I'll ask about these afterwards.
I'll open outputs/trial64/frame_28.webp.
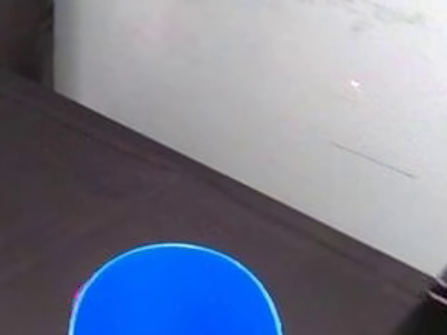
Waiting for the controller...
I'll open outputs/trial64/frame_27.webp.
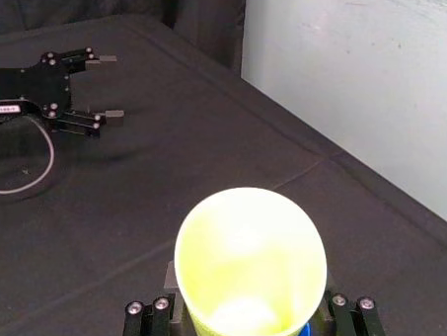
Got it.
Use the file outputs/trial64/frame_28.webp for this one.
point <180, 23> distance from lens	0.943 meters.
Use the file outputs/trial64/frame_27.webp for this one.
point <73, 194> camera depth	0.428 meters.
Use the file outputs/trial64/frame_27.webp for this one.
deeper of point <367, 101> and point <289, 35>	Point <289, 35>.
